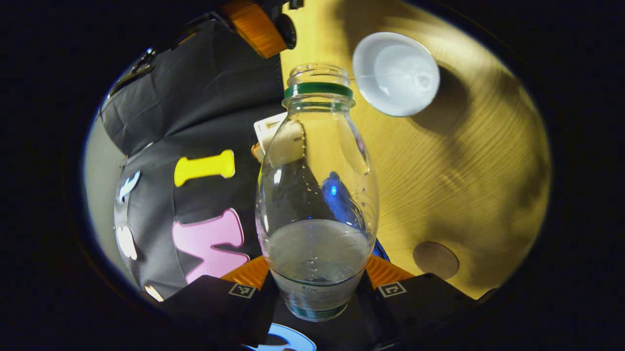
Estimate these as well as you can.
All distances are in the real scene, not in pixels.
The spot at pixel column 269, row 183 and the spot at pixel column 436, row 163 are 5.9 inches apart.
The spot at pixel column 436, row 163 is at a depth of 4.6 inches.
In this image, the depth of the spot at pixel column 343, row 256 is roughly 2.6 inches.
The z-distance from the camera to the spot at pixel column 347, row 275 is 2.6 inches.
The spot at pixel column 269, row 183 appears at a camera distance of 2.7 inches.
